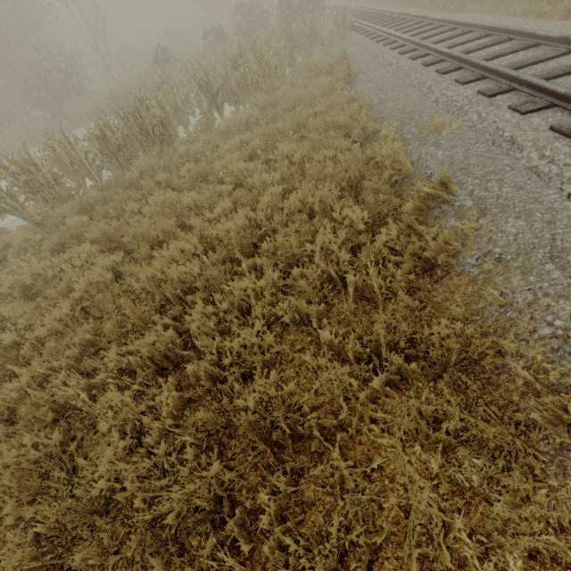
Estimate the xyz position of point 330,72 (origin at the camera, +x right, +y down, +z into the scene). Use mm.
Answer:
(1816, -8577, 11508)

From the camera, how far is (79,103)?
2102 centimetres

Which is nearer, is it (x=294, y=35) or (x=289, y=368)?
(x=289, y=368)

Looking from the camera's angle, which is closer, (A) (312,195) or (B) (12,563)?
(B) (12,563)

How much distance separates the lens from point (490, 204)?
3521 mm

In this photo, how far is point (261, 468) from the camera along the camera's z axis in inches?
96.6

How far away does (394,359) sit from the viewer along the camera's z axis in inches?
106

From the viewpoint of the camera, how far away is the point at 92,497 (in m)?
2.71

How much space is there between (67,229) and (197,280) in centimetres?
476

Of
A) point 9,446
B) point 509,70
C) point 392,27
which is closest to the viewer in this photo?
point 9,446

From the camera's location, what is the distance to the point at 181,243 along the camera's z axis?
463 centimetres

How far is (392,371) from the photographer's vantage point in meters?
2.75

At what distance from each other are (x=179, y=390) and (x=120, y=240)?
13.4 feet

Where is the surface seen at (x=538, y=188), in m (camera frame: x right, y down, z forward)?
(3.06, -1.17, 3.46)

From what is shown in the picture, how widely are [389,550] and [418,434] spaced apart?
0.85 meters

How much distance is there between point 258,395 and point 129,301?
247 cm

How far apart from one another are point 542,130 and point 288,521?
563 cm

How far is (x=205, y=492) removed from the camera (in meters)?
2.46

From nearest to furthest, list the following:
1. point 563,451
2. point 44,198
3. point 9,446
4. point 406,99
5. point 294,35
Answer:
point 563,451
point 9,446
point 406,99
point 44,198
point 294,35

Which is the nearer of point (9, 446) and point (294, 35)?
point (9, 446)

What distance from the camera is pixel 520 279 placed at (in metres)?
2.82

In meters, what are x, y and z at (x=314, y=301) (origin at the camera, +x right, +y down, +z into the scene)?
(0.36, 0.20, 3.57)

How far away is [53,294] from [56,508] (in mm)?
4041
